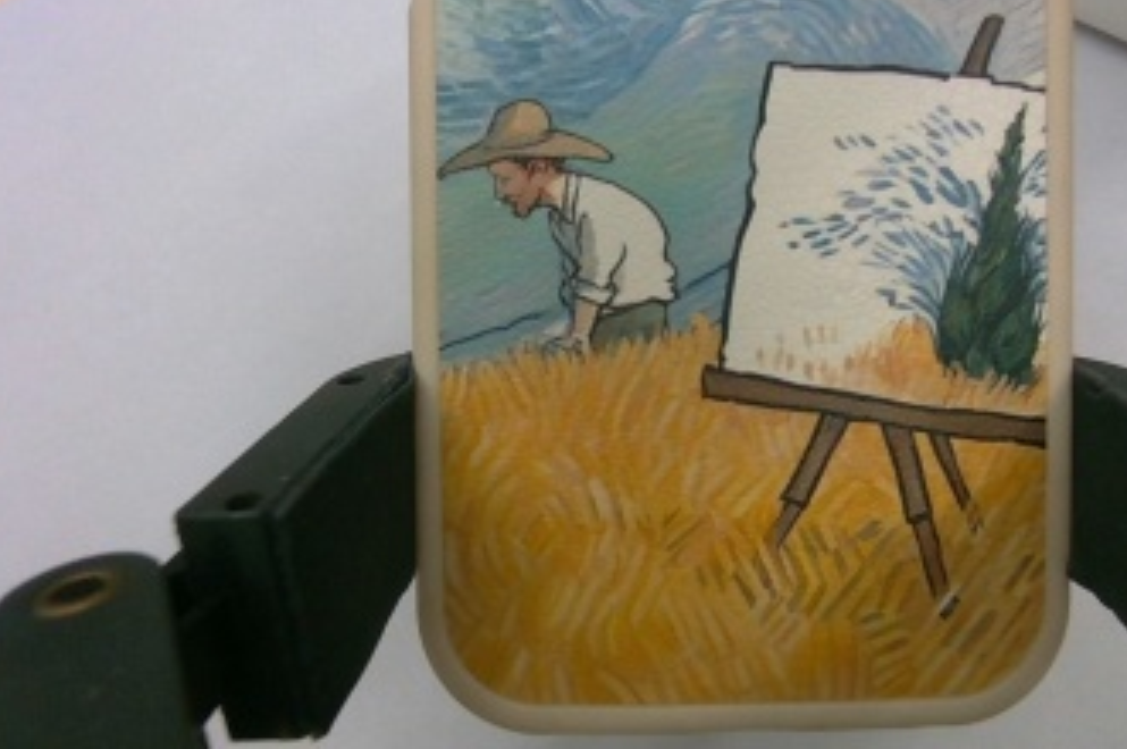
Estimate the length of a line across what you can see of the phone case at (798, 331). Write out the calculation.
True size ≈ 7.3 cm
Edges: (417, 331), (1067, 331)
Size in pixels = 1067 - 417 = 650 px
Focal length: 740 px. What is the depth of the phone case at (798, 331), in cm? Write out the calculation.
Distance = focal length * true size / size in pixels = 740 * 7.3 / 650 = 8.3 cm
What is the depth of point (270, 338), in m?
0.20
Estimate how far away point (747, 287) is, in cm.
8.2
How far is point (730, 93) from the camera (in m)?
0.08
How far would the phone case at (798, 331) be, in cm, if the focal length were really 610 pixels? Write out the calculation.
Distance = focal length * true size / size in pixels = 610 * 7.3 / 650 = 6.9 cm
